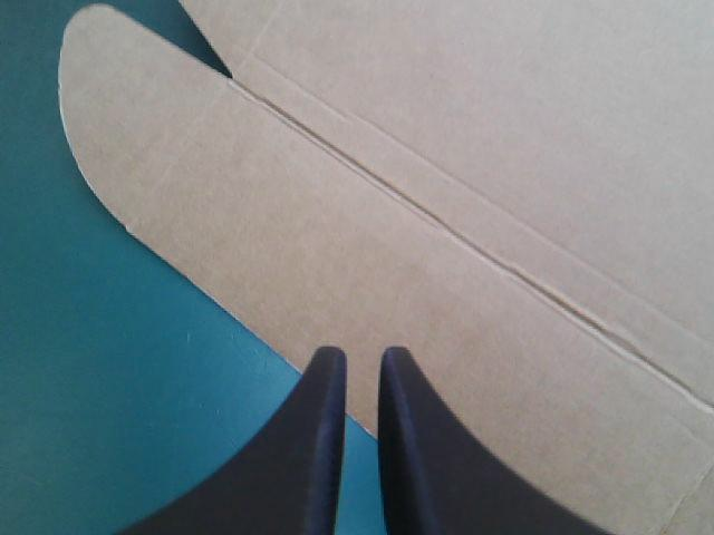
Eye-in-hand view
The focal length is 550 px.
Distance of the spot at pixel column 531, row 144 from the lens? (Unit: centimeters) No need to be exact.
Roughly 29 centimeters
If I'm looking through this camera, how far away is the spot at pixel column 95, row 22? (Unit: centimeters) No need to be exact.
Roughly 33 centimeters
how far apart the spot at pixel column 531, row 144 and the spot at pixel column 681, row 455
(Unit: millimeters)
Roughly 159 millimeters
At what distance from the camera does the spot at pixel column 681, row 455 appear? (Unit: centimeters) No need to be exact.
Roughly 24 centimeters
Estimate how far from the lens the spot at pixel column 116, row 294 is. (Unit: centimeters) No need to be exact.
Roughly 28 centimeters
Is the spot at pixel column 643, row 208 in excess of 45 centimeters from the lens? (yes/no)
No
